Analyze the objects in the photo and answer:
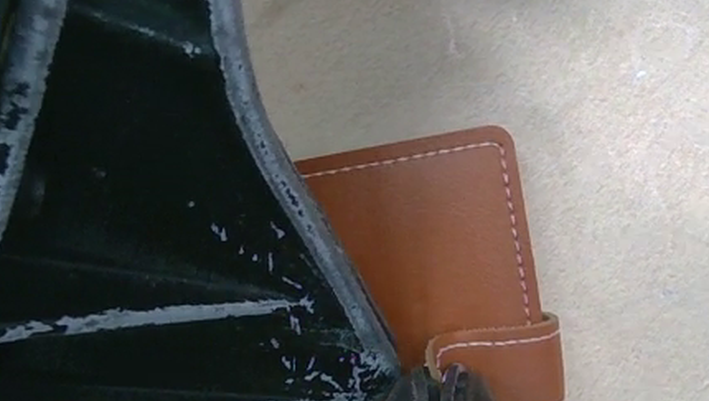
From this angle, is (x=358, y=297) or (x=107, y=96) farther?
(x=358, y=297)

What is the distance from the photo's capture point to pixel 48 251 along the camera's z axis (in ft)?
0.306

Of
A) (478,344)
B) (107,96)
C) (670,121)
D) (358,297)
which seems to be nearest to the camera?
(107,96)

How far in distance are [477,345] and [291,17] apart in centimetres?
8.9

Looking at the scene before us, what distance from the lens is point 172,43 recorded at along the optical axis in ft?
0.257

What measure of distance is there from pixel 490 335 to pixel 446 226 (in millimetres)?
25

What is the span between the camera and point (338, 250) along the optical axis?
0.112 m

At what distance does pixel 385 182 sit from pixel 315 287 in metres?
0.039

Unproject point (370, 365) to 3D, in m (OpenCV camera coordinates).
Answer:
(0.003, 0.030, 0.131)

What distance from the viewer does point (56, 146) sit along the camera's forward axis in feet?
0.283

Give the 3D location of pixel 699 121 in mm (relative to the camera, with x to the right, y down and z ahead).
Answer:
(86, -20, 170)

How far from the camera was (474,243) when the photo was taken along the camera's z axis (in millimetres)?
147

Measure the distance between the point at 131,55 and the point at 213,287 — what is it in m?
0.039

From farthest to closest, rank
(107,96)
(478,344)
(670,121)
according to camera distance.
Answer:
(670,121) > (478,344) > (107,96)

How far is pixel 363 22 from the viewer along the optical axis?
0.576 ft

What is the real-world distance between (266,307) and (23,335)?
0.109 ft

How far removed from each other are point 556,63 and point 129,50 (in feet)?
0.394

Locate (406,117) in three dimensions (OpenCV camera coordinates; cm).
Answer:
(1.3, -2.0, 17.6)

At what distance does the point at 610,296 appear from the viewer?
17.4 centimetres

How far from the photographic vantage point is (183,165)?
9.4cm

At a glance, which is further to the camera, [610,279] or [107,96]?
[610,279]

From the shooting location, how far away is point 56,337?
0.098m
